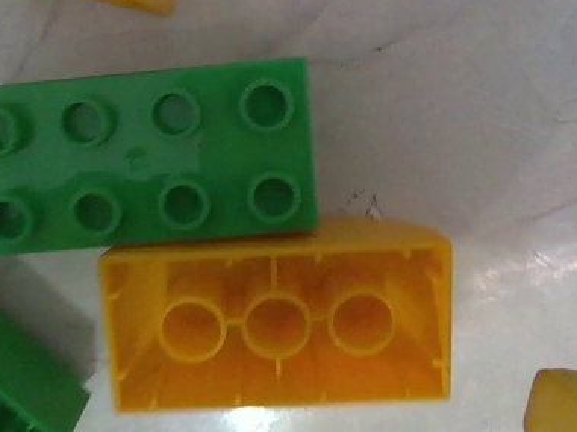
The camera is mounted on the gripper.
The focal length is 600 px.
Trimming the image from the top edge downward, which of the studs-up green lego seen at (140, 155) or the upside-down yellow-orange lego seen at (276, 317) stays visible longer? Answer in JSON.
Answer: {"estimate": "the upside-down yellow-orange lego"}
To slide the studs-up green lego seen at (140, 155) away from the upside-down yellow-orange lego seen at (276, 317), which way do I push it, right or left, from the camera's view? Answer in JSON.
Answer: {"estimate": "left"}
